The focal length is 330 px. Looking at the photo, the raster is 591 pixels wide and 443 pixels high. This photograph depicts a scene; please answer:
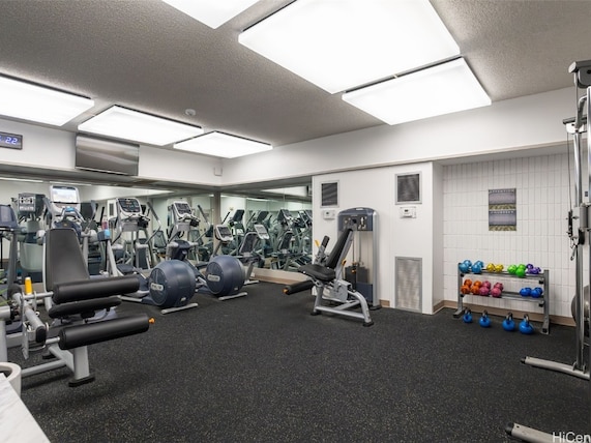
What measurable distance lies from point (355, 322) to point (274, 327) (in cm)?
99

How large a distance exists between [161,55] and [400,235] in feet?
11.5

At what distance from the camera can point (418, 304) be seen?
4.38 metres

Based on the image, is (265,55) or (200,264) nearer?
(265,55)

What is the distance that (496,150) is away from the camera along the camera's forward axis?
12.3 ft

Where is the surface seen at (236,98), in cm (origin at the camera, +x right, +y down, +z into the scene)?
(-68, -143, 384)

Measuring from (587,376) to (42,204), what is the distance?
6706mm

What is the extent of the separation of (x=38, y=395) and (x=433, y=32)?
3799mm

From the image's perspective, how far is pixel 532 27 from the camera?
2382 millimetres

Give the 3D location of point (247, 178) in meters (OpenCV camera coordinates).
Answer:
(-0.95, -0.87, 6.67)

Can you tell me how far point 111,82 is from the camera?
341 cm

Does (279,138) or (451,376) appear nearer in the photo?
(451,376)

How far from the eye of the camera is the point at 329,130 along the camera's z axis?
508 cm

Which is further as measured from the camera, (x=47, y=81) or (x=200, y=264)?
(x=200, y=264)

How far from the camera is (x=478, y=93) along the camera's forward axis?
3.30 m

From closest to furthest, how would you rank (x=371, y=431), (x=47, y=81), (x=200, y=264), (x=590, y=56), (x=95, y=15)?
(x=371, y=431)
(x=95, y=15)
(x=590, y=56)
(x=47, y=81)
(x=200, y=264)

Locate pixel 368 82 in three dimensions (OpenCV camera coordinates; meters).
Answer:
(0.71, -1.33, 3.11)

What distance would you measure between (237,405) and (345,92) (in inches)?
120

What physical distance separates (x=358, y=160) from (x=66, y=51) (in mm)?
3613

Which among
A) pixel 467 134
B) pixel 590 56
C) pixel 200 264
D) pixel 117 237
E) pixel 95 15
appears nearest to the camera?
pixel 95 15

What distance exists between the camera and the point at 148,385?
2.50 meters

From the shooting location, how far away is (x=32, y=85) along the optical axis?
3350 millimetres

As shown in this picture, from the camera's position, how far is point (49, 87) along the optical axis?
11.3 feet
